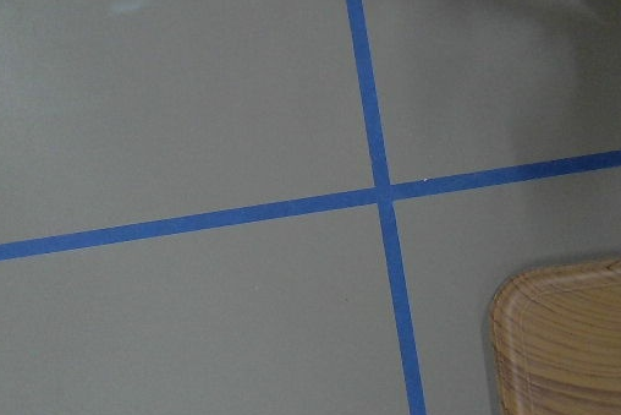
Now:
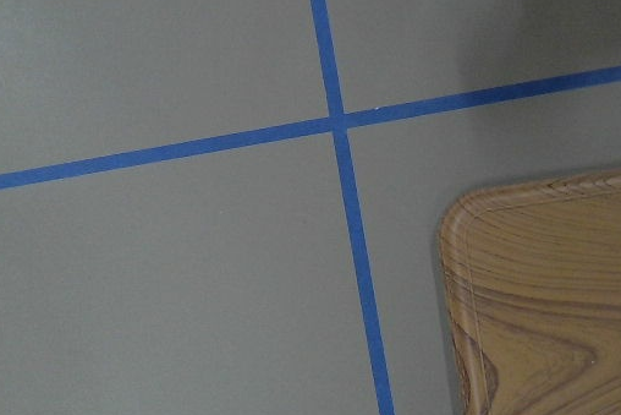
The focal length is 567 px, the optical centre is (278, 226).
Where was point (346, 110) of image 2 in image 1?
[393, 181]
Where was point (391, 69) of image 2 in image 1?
[441, 139]
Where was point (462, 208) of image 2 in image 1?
[517, 290]
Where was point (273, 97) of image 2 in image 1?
[314, 165]
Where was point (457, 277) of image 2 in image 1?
[512, 364]
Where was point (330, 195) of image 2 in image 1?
[374, 271]
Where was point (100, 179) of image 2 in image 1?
[125, 249]
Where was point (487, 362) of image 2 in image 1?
out of view
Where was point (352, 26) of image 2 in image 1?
[400, 93]
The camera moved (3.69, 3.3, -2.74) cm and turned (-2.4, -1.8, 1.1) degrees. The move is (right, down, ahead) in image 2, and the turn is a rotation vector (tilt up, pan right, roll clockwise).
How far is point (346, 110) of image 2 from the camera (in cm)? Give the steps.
Match in image 1: (393, 181)
Lens distortion: small
Corrected for the turn = (393, 181) rotated by (2.4, 1.8, -1.1) degrees = (411, 154)
Shift in x = 411 - 346 = 65 px
Pixels from centre = 411 - 278 = 133 px
Depth = (focal length * move right - pixels from centre * move ahead) / shift = (567 * 3.69 - 133 * (-2.74)) / 65 = (2092.23 - (-364.42)) / 65 = 2456.65 / 65 = 37.8 cm
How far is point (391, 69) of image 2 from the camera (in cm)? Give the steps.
Match in image 1: (441, 139)
Lens distortion: small
Corrected for the turn = (441, 139) rotated by (2.4, 1.8, -1.1) degrees = (460, 110)
Shift in x = 460 - 391 = 69 px
Pixels from centre = 460 - 278 = 182 px
Depth = (focal length * move right - pixels from centre * move ahead) / shift = (567 * 3.69 - 182 * (-2.74)) / 69 = (2092.23 - (-498.68)) / 69 = 2590.91 / 69 = 37.5 cm
